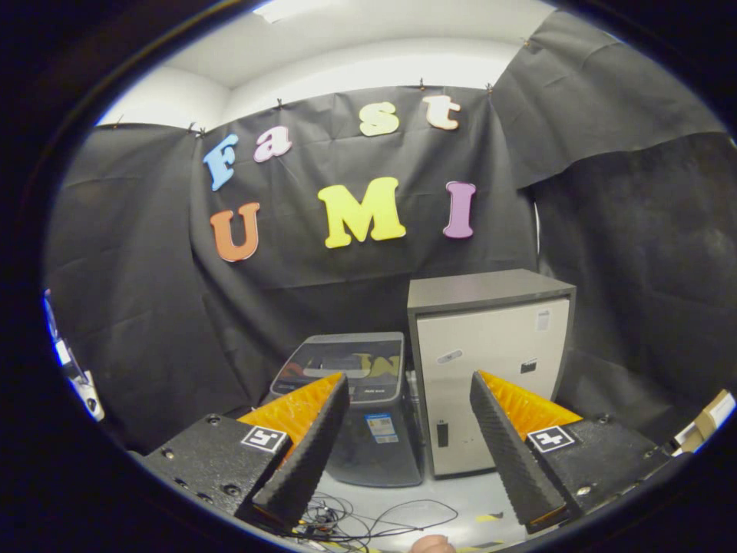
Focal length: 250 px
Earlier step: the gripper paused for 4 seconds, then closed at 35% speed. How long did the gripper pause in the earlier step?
The gripper paused for 4 seconds.
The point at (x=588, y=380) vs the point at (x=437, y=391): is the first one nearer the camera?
nope
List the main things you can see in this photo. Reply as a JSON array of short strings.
["colourful letters", "black cloth backdrop", "cabinet", "dark grey top-lidded appliance", "cables", "gripper fingers"]
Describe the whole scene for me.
A two-fingered gripper with orange and black fingers points towards a dark grey machine and a pale-doored cabinet standing side by side on the floor. Behind them hangs black cloth with colourful letters spelling "Fast UMI". Some black cables lie tangled on the floor in front.
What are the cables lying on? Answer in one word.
Floor
